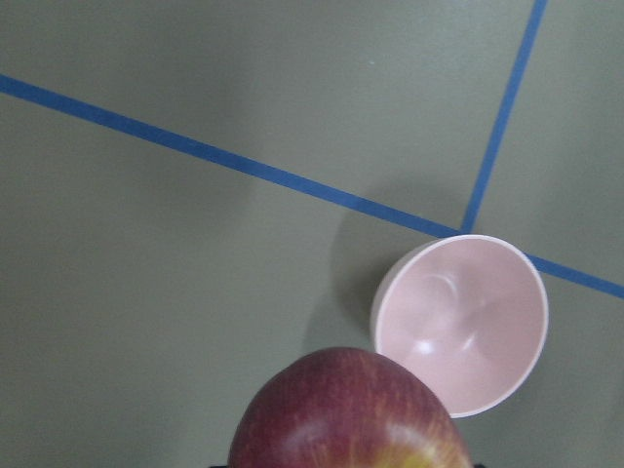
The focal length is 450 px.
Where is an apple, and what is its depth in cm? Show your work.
Location: (343, 409)
Endpoints: (248, 407), (444, 407)
Apparent size = 444 - 248 = 196 px
Actual size ≈ 6.5 cm
Depth = focal length × actual size / apparent size = 450 × 6.5 / 196 = 14.9 cm
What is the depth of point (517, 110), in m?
0.345
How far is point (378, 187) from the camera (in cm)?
33.1
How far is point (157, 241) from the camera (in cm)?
30.4
